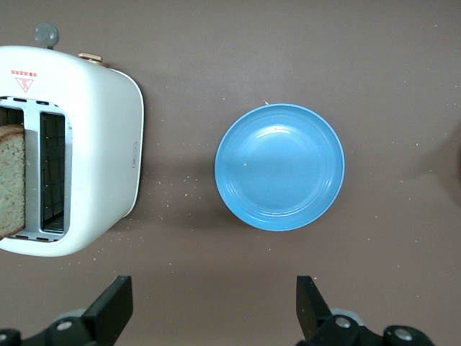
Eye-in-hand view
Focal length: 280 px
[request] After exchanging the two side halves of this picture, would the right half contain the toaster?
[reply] yes
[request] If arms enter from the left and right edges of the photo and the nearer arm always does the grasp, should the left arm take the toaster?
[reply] yes
